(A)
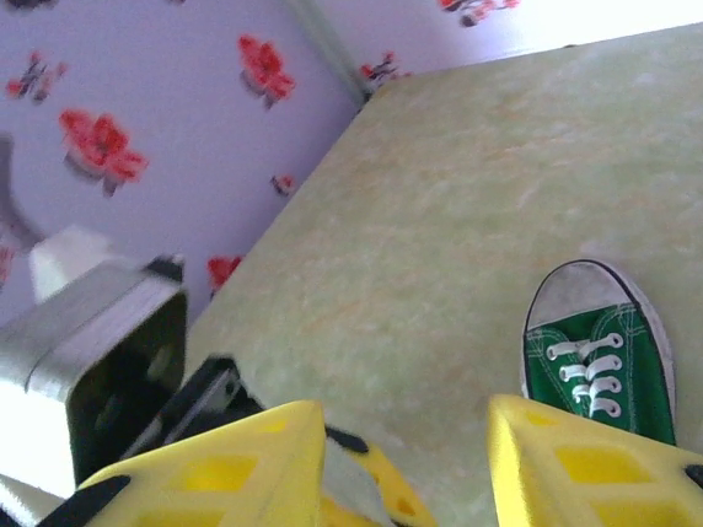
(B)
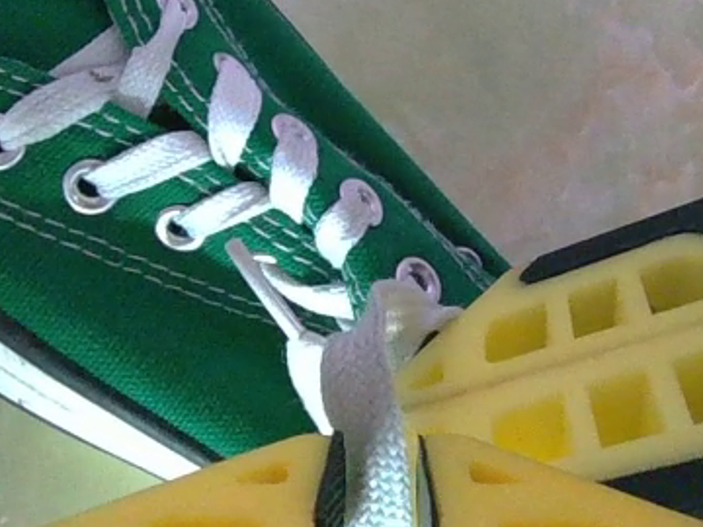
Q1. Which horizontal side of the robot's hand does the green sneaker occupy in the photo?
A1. Left

